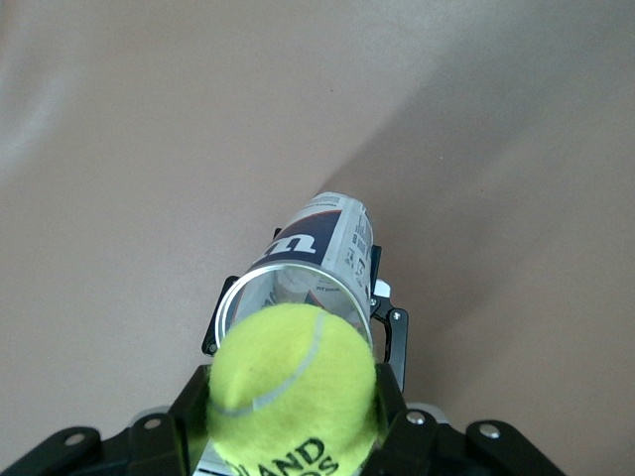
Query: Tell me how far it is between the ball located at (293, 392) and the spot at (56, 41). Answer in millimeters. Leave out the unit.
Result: 412
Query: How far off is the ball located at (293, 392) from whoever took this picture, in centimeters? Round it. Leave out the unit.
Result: 12
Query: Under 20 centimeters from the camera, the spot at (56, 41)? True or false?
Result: false
